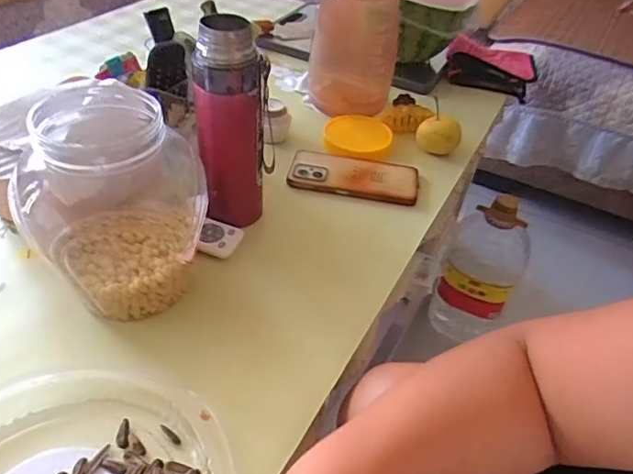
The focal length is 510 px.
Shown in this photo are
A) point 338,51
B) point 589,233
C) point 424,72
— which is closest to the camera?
point 338,51

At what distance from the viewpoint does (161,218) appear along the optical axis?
0.509 metres

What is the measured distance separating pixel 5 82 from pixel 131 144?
1.809 feet

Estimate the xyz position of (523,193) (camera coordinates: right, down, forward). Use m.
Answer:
(0.579, -0.121, 1.421)

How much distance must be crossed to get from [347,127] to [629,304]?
1.517 ft

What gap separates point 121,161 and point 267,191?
0.853 ft

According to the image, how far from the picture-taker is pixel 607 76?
1.190 metres

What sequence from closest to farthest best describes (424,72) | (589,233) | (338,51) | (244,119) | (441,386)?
(441,386) < (244,119) < (338,51) < (424,72) < (589,233)

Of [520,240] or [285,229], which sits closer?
[285,229]

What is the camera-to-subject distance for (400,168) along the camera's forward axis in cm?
66.6

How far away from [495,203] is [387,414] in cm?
68.6

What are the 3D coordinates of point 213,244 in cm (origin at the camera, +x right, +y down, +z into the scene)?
(-10.8, 0.8, 54.1)

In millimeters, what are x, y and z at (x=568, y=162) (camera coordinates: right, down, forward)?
(647, -191, 1303)

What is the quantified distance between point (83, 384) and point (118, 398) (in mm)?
29

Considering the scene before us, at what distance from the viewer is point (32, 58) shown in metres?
0.851

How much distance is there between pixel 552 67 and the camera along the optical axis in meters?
1.193

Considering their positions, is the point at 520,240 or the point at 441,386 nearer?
the point at 441,386

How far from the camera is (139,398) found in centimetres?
41.4

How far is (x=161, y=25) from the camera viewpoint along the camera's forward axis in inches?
24.18

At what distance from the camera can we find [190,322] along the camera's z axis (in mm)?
484

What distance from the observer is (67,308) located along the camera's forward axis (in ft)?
1.554

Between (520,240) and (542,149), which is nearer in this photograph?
(520,240)

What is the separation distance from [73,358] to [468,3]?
77.5cm
